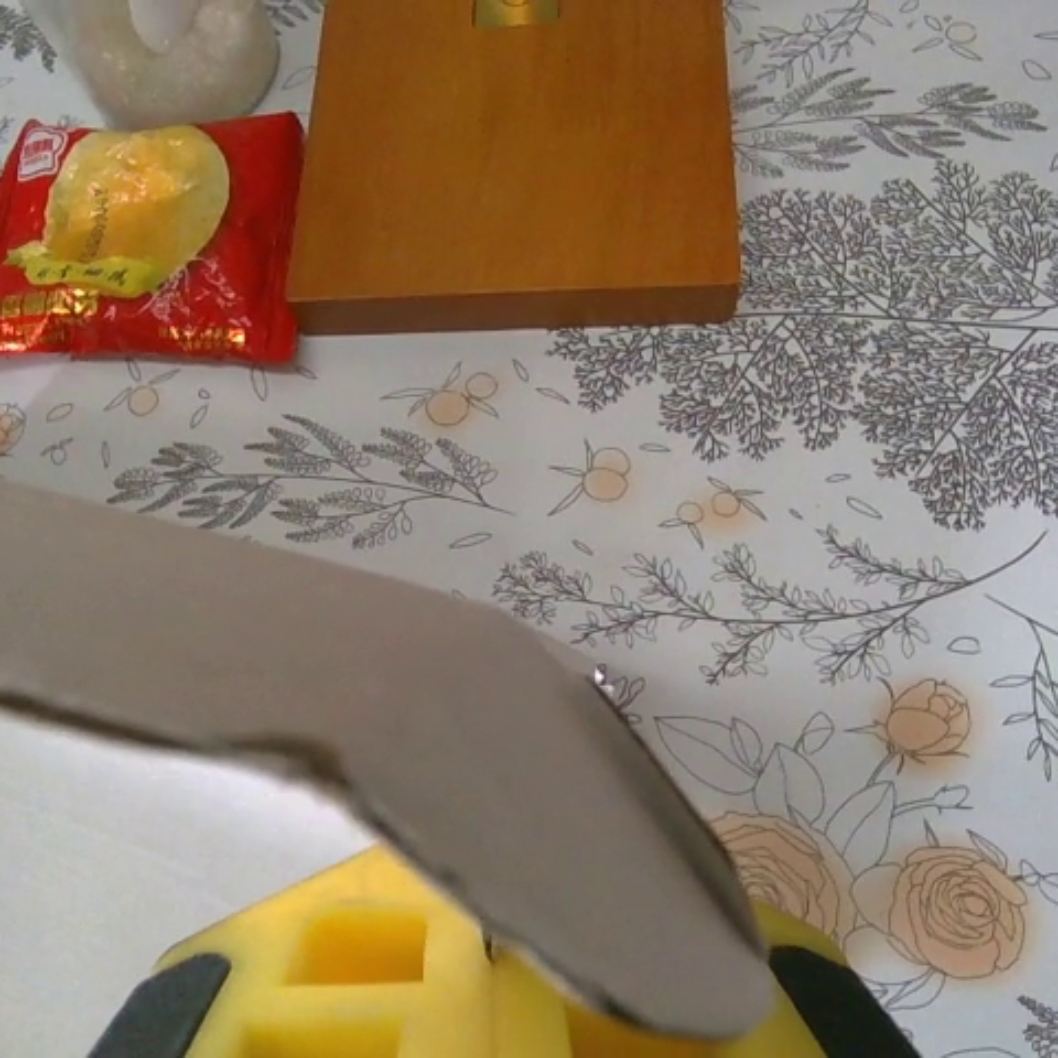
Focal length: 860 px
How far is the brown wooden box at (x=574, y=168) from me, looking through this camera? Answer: 23.3 cm
